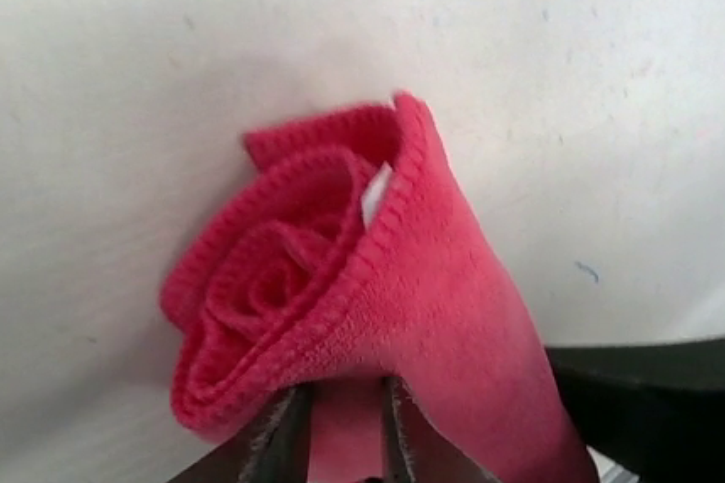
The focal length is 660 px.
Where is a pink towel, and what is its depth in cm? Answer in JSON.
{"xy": [288, 294], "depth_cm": 14.8}
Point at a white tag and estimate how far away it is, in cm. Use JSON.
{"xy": [369, 201], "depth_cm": 13.9}
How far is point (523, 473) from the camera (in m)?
0.18
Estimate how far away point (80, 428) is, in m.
0.16
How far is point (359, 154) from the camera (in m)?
0.16
